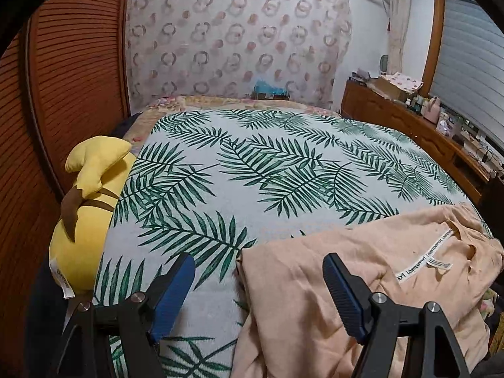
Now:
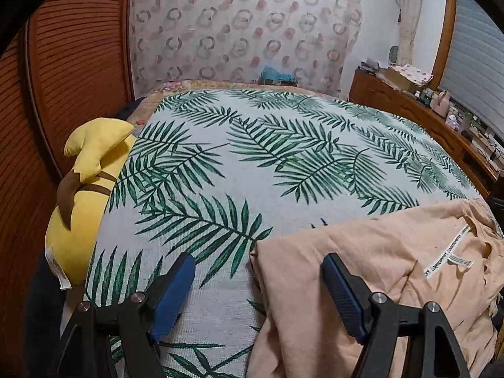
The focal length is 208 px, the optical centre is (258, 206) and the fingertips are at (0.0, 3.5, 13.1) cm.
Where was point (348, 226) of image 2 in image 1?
[324, 235]
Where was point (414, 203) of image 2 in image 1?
[394, 211]
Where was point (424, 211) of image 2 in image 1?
[404, 218]
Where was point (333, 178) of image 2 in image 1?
[313, 193]
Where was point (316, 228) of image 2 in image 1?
[295, 238]
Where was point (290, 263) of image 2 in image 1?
[272, 268]
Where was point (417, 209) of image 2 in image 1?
[396, 217]
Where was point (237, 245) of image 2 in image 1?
[225, 254]
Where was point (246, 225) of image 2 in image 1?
[233, 237]
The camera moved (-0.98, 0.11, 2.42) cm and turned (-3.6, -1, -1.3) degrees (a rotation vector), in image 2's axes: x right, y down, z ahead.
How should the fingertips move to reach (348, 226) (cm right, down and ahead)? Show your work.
In image 1: (324, 235)
Lens distortion: too large to triangulate
Estimated depth ≈ 14.2 cm
Right of the camera ≈ 6.6 cm
Down from the camera ≈ 1.5 cm
From the fingertips = (right, down, depth) - fingertips = (6.6, 1.5, 14.2) - (0.0, 3.5, 13.1) = (6.6, -2.0, 1.1) cm
Between the fingers? no
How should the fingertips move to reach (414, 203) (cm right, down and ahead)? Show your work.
In image 1: (394, 211)
Lens distortion: too large to triangulate
Estimated depth ≈ 19.4 cm
Right of the camera ≈ 18.4 cm
Down from the camera ≈ -0.4 cm
From the fingertips = (right, down, depth) - fingertips = (18.4, -0.4, 19.4) - (0.0, 3.5, 13.1) = (18.4, -3.9, 6.3) cm
Between the fingers? no
